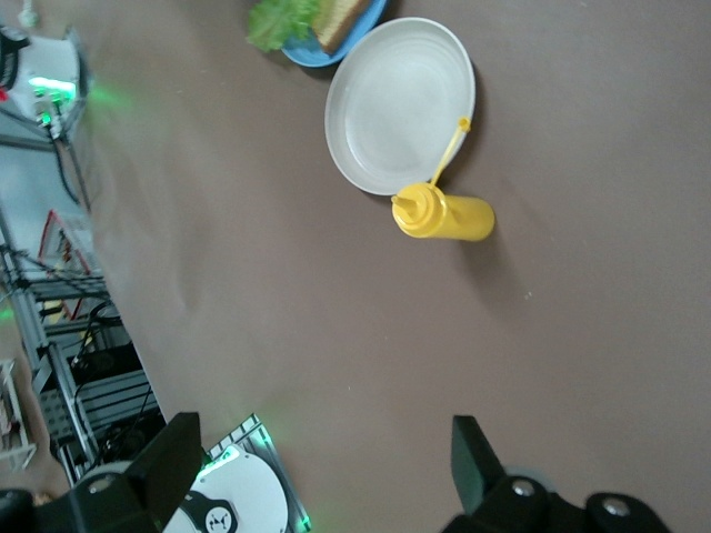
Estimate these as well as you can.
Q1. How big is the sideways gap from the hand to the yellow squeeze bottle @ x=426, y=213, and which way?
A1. Right: 6.7 cm.

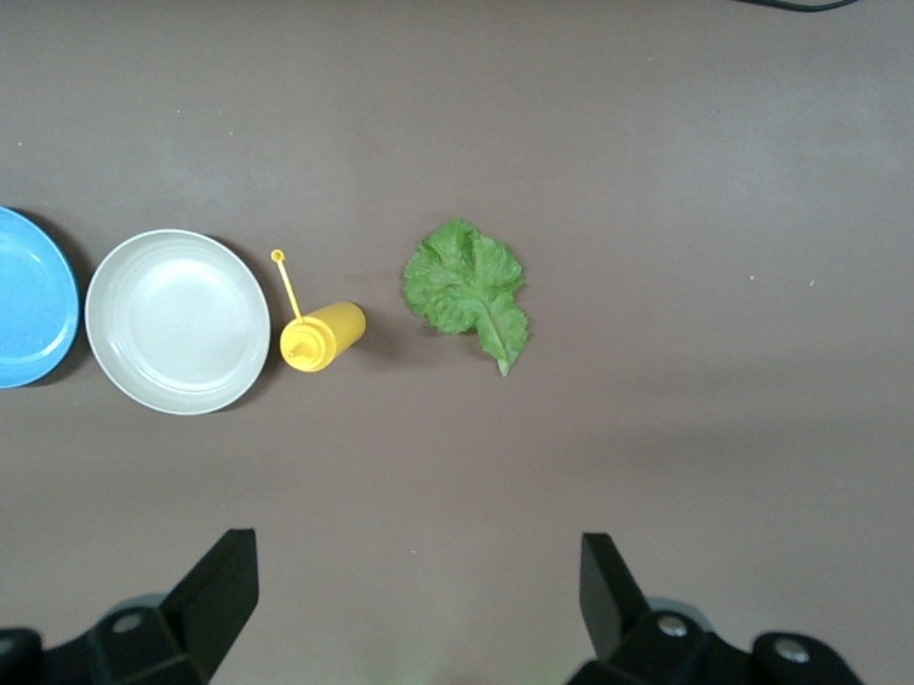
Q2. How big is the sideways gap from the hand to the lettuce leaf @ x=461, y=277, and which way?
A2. Right: 1.6 cm.

